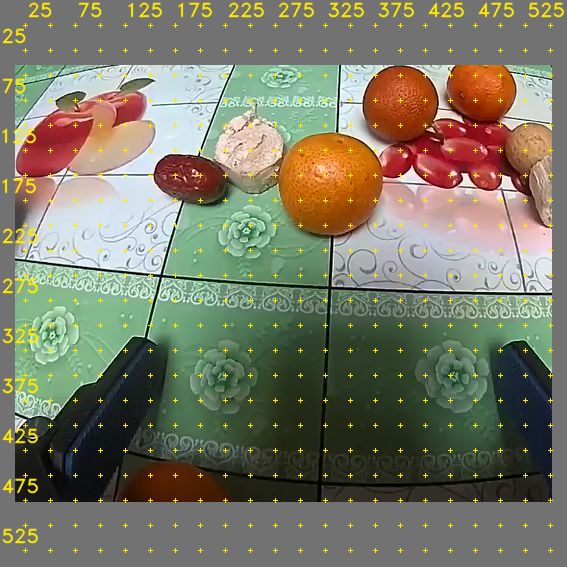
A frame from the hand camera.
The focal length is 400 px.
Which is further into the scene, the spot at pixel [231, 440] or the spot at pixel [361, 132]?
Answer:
spot at pixel [361, 132]
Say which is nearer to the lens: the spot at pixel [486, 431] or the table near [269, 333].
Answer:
spot at pixel [486, 431]
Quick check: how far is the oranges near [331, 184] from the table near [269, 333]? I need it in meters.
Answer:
0.049
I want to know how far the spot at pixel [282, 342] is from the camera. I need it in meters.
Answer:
0.121
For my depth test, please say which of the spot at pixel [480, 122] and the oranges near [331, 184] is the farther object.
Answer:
spot at pixel [480, 122]
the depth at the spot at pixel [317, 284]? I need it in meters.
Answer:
0.129
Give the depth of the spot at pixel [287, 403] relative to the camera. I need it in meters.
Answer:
0.112
